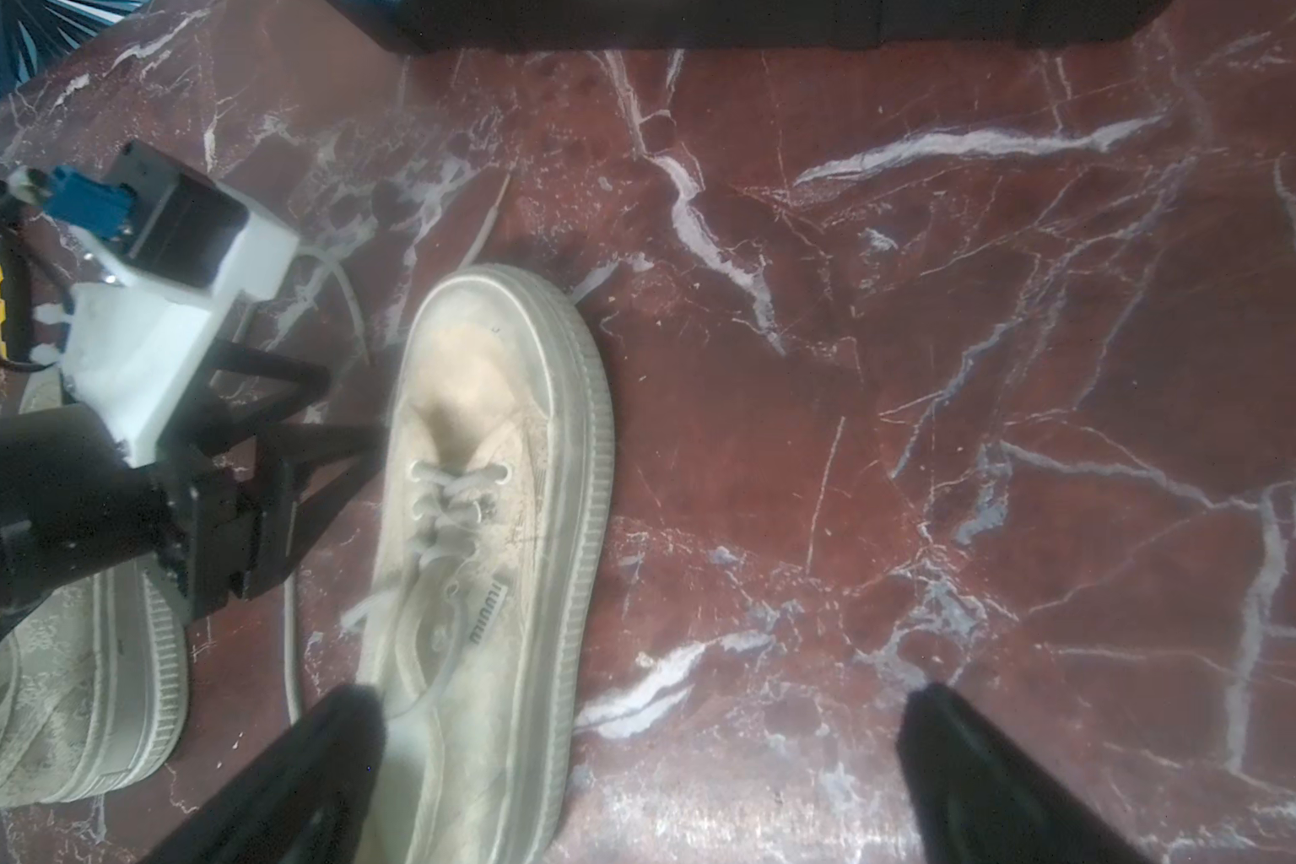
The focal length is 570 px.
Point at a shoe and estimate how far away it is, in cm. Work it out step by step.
Location: (495, 498)
Opposite edges: (374, 575), (586, 608)
Span in the image = √((586 - 374)² + (608 - 575)²) = 215 px
True span ≈ 9.1 cm
Depth = focal length × true span / span in the image = 570 × 9.1 / 215 = 24.1 cm
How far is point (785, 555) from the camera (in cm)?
23.5
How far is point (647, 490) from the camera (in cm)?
26.0
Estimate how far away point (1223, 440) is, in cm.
19.1
